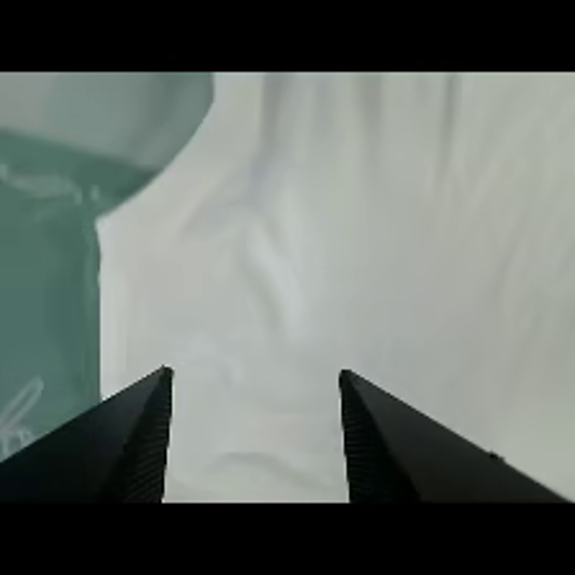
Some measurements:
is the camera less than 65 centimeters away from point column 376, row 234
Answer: yep
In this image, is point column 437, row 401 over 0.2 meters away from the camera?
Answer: yep
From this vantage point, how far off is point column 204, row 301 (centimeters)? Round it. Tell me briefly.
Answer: Measured from the camera, point column 204, row 301 is 30 centimeters away.
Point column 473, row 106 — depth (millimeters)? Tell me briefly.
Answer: From the viewpoint of this photo, point column 473, row 106 is 345 millimeters away.
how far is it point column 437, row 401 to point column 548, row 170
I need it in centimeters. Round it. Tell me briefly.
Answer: A string stretched from point column 437, row 401 to point column 548, row 170 would measure 17 centimeters.
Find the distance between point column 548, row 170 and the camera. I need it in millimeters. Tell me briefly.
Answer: The z-distance from the camera to point column 548, row 170 is 397 millimeters.
